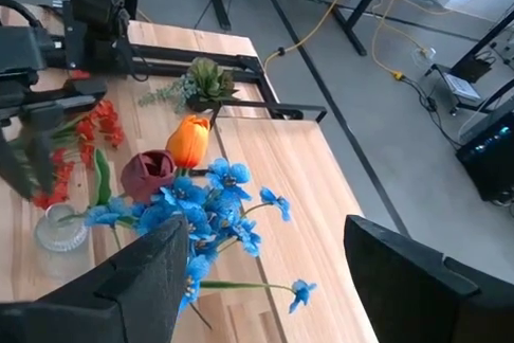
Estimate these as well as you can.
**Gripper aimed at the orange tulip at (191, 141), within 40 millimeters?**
no

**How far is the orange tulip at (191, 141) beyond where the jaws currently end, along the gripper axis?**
Approx. 162 millimeters.

